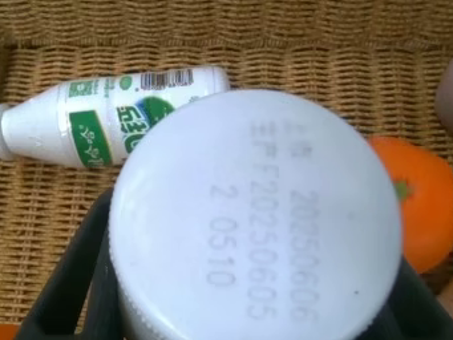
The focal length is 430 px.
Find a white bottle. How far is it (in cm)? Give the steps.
Pixel: (77, 128)
Opposite edges: (100, 77), (109, 165)
Size in pixels = sqrt((109 - 100)^2 + (165 - 77)^2) = 88 px
Real size: about 5.0 cm
Depth = focal length * real size / size in pixels = 430 * 5.0 / 88 = 24.4 cm
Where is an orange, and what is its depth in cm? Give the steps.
Pixel: (423, 174)
Opposite edges: (408, 143), (444, 260)
Size in pixels = sqrt((444 - 408)^2 + (260 - 143)^2) = 122 px
Real size: about 6.0 cm
Depth = focal length * real size / size in pixels = 430 * 6.0 / 122 = 21.1 cm
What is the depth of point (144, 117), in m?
0.237
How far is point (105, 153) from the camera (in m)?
0.248
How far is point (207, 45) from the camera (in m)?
0.309
